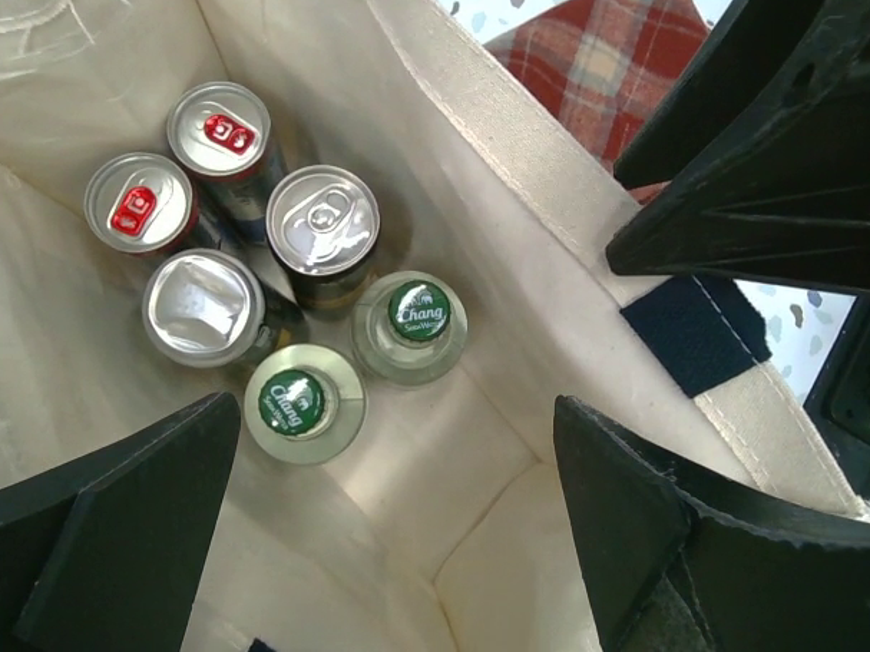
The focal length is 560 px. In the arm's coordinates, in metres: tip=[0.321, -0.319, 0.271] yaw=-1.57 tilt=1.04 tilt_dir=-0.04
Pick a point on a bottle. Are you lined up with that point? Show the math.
Bottle: pixel (410, 315)
Spot straight below the gripper: (386, 417)
Error right in the picture ≈ 0.009 m
Error up in the picture ≈ 0.041 m
Picture right, in the arm's axes = (cos(yaw), sin(yaw)) = (cos(-1.57), sin(-1.57)) = (0.001, -1.000)
Picture up, in the arm's axes = (-sin(yaw), cos(yaw)) = (1.000, 0.001)
Move = error right × picture right + error up × picture up = 0.009 × (0.001, -1.000) + 0.041 × (1.000, 0.001) = (0.041, -0.009) m
Target = tip + move = (0.321, -0.319) + (0.041, -0.009) = (0.362, -0.328) m
Distance to move = √(0.041² + (-0.009)²) = 0.042 m
Lined up (within 0.02 m)? 0.042 ≥ 0.02, so no
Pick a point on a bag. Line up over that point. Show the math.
Bag: pixel (426, 540)
Spot straight below the gripper: (386, 417)
Error right in the picture ≈ 0.028 m
Error up in the picture ≈ -0.083 m
Picture right, in the arm's axes = (cos(yaw), sin(yaw)) = (cos(-1.57), sin(-1.57)) = (0.001, -1.000)
Picture up, in the arm's axes = (-sin(yaw), cos(yaw)) = (1.000, 0.001)
Move = error right × picture right + error up × picture up = 0.028 × (0.001, -1.000) + (-0.083) × (1.000, 0.001) = (-0.083, -0.028) m
Target = tip + move = (0.321, -0.319) + (-0.083, -0.028) = (0.238, -0.347) m
Distance to move = √((-0.083)² + (-0.028)²) = 0.088 m
Lined up to begin with (within 0.02 m)? 0.088 ≥ 0.02, so no
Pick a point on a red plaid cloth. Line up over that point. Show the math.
Red plaid cloth: pixel (598, 58)
Spot straight below the gripper: (386, 417)
Error right in the picture ≈ 0.158 m
Error up in the picture ≈ 0.270 m
Picture right, in the arm's axes = (cos(yaw), sin(yaw)) = (cos(-1.57), sin(-1.57)) = (0.001, -1.000)
Picture up, in the arm's axes = (-sin(yaw), cos(yaw)) = (1.000, 0.001)
Move = error right × picture right + error up × picture up = 0.158 × (0.001, -1.000) + 0.270 × (1.000, 0.001) = (0.270, -0.158) m
Target = tip + move = (0.321, -0.319) + (0.270, -0.158) = (0.591, -0.477) m
Distance to move = √(0.270² + (-0.158)²) = 0.313 m
Lined up to begin with (within 0.02 m)? 0.313 ≥ 0.02, so no
